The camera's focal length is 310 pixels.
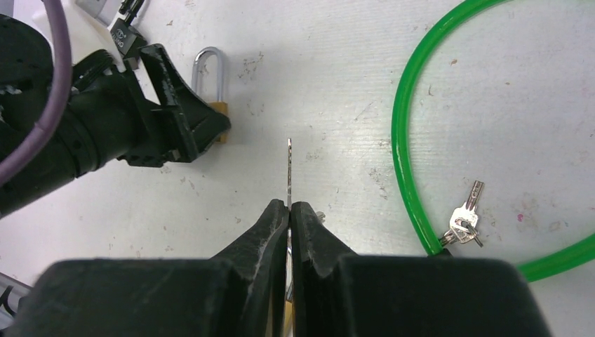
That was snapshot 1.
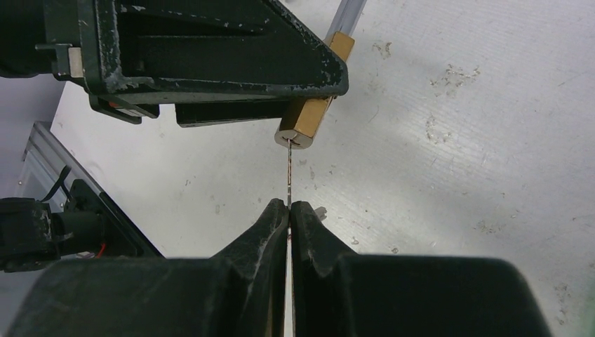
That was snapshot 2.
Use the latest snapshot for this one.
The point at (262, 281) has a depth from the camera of 6 centimeters.
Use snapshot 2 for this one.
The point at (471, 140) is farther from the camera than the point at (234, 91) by 15 centimeters.
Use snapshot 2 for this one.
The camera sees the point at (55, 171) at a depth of 55 centimeters.
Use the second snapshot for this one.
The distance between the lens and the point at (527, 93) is 23 centimeters.
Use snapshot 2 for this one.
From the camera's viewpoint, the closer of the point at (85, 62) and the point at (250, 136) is the point at (85, 62).
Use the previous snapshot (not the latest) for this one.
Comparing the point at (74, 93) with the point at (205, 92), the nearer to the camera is the point at (74, 93).
